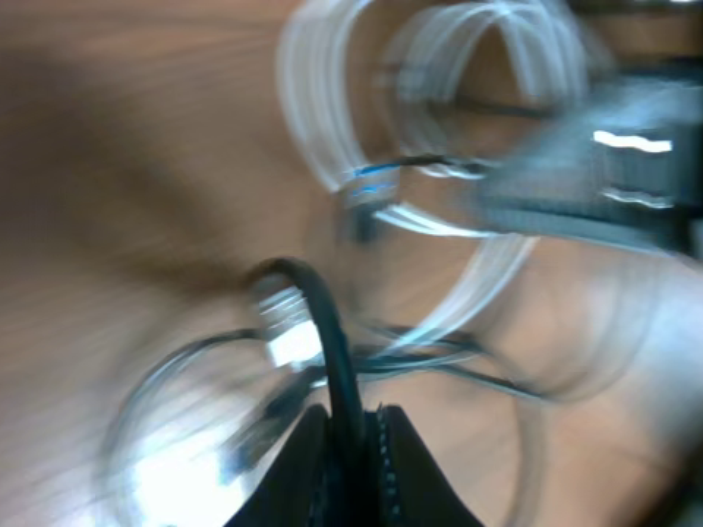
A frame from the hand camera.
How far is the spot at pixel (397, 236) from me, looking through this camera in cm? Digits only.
26.7
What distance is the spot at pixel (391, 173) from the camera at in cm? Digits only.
26.9
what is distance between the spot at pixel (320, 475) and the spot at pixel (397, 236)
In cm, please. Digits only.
20.2
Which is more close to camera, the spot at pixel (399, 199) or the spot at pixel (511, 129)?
spot at pixel (399, 199)
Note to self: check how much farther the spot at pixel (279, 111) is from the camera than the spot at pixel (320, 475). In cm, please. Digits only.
17.2
